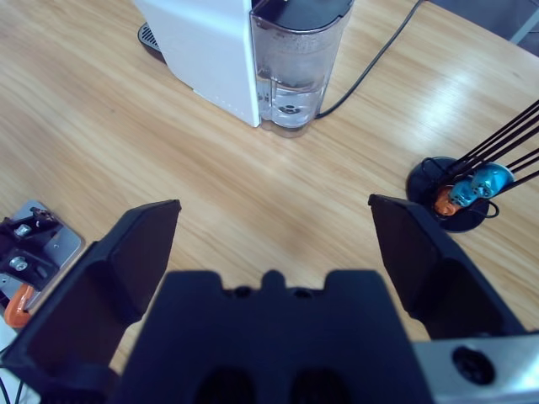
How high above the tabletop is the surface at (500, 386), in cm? Its height is 28.2 cm.
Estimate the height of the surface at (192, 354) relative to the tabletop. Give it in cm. It's 28.1 cm up.
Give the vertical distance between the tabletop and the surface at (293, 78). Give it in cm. Its height is 11.1 cm.
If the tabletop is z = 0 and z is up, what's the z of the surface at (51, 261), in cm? Its height is 1.5 cm.
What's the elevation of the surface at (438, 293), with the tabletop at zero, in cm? It's 24.7 cm up.
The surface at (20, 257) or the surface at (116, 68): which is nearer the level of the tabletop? It's the surface at (116, 68).
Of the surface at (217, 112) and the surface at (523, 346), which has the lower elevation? It's the surface at (217, 112).
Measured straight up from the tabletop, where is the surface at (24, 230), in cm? Its height is 3.9 cm.
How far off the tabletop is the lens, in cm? It's 32.9 cm up.
